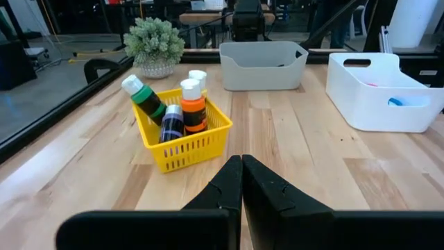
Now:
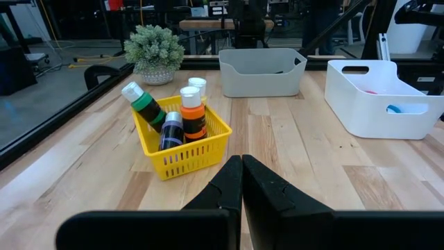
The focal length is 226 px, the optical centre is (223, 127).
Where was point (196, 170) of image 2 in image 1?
[197, 163]
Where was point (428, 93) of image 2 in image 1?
[430, 86]
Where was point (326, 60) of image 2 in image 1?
[327, 53]
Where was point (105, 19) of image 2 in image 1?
[104, 13]
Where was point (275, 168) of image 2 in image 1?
[276, 161]
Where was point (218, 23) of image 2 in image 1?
[218, 17]
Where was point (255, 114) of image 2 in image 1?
[256, 108]
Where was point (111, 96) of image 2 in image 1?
[111, 89]
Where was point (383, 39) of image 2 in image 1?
[386, 32]
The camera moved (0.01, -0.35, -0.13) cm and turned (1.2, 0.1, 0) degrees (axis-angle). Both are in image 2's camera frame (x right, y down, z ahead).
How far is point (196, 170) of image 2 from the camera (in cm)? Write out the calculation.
In image 1: (197, 163)
Lens distortion: small
Corrected for the turn = (197, 163) rotated by (-1.2, -0.1, 0) degrees = (197, 168)
Parallax in y = 168 - 170 = -2 px, too small to triangulate
Estimated depth ≈ 31.6 cm
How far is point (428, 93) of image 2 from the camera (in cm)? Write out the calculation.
In image 1: (430, 86)
Lens distortion: small
Corrected for the turn = (430, 86) rotated by (-1.2, -0.1, 0) degrees = (429, 91)
Parallax in y = 91 - 93 = -2 px, too small to triangulate
Estimated depth ≈ 68.0 cm
